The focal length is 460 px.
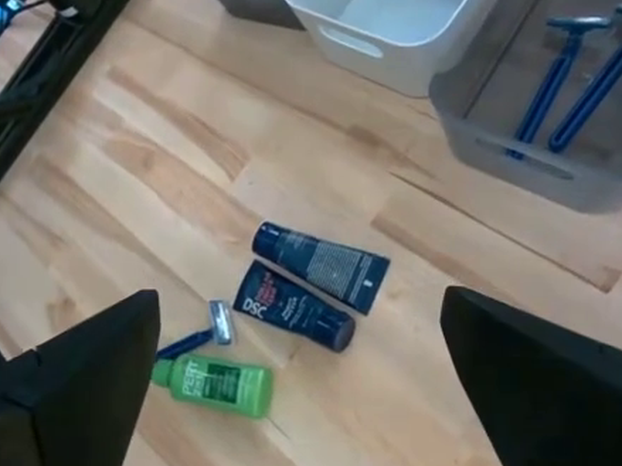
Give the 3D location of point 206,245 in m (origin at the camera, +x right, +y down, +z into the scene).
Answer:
(-0.095, 0.011, 0.410)

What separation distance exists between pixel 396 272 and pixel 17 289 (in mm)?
395

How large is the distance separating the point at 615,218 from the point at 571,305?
0.064 meters

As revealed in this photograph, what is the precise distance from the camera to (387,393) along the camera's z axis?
0.330 meters

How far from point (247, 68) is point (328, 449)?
348mm

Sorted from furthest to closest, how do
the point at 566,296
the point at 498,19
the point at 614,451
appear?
the point at 498,19
the point at 566,296
the point at 614,451

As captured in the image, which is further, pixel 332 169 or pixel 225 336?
pixel 332 169

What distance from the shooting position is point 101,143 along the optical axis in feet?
1.600

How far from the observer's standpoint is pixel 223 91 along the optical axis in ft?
1.487

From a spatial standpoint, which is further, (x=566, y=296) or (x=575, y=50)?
(x=575, y=50)

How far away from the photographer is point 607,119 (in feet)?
1.100

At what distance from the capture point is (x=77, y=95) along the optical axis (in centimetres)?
52.3

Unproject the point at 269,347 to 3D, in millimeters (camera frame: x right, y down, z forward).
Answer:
(-33, 91, 365)

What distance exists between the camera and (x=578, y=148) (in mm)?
336

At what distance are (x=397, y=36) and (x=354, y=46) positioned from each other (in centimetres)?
7.4

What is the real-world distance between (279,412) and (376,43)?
0.278 meters

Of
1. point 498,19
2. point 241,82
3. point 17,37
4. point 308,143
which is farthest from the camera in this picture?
point 17,37

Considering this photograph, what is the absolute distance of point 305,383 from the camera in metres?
0.349

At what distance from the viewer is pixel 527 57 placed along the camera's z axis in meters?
0.365

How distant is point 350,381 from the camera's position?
1.114 ft

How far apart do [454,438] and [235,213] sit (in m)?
0.243

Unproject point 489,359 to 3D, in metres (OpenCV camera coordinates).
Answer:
(0.034, 0.024, 0.092)

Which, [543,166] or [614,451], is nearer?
[614,451]
